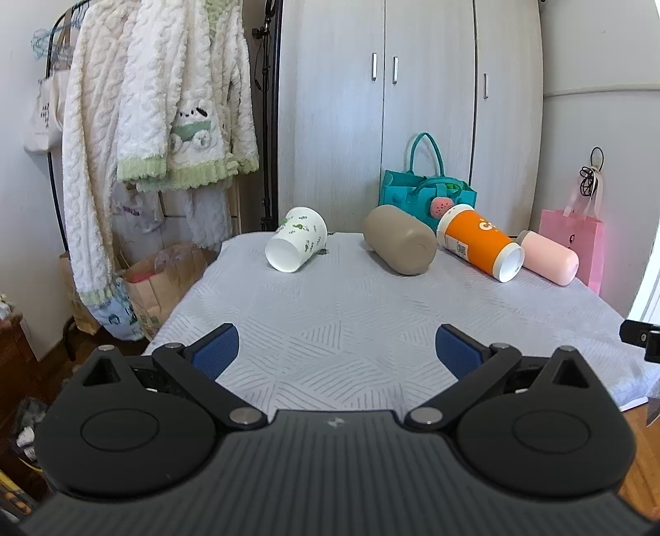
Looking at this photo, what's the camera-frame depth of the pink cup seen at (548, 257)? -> approx. 40 cm
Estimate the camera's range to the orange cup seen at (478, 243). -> approx. 42 cm
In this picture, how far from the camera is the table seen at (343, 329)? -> approx. 29 cm
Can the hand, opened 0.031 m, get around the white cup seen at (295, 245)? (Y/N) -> N
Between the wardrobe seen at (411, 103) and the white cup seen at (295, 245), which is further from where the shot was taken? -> the wardrobe
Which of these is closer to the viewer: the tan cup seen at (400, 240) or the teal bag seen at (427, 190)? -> the tan cup
